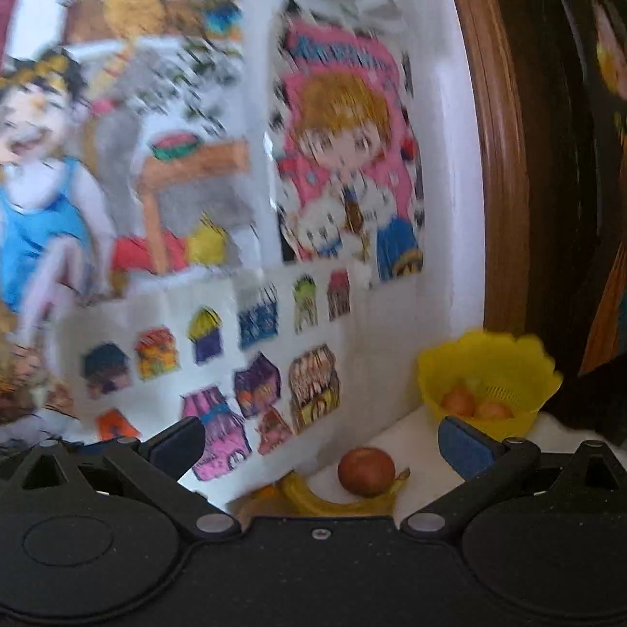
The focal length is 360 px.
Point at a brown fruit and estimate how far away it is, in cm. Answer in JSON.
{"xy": [366, 471], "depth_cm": 41.7}
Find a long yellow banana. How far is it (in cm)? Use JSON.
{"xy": [294, 486], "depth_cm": 42.6}
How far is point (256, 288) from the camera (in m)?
0.373
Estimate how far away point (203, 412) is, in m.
0.365
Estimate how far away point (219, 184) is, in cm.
32.2
